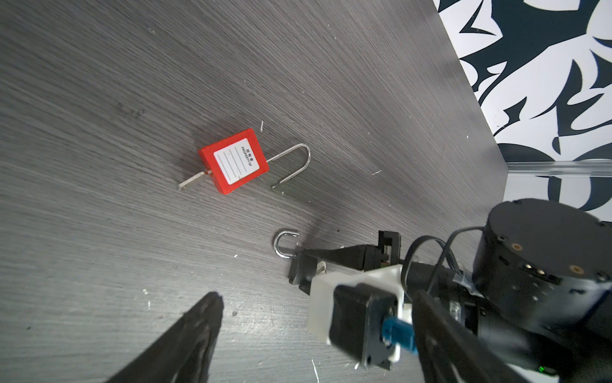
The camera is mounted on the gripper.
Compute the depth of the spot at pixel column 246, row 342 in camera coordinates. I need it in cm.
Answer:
21.5 cm
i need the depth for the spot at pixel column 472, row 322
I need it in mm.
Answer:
168 mm
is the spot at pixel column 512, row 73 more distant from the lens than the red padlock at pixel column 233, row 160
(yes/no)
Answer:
yes
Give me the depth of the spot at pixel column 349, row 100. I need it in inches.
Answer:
11.2 in
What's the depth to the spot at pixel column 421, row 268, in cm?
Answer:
19.2 cm
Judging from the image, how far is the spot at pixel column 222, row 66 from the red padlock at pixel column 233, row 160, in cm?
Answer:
8.0 cm
